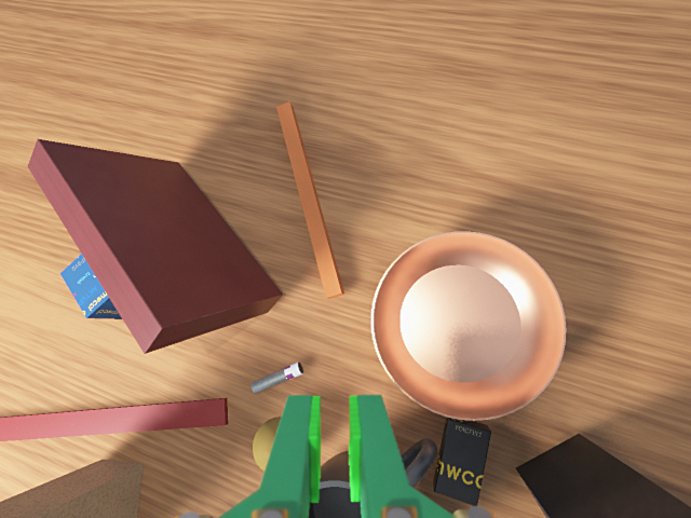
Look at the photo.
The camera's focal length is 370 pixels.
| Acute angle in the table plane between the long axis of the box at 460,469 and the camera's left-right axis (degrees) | 75 |
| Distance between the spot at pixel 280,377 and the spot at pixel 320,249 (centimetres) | 11.0 |
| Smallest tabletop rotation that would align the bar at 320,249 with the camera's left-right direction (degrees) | 74 |
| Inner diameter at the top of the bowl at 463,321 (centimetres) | 12.6 |
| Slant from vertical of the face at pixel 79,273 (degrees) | 90 |
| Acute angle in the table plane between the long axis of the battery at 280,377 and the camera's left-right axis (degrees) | 23 |
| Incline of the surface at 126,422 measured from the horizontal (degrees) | 0 |
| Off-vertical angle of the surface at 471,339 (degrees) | 90 |
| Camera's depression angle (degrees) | 75 |
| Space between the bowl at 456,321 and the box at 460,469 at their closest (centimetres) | 1.0 |
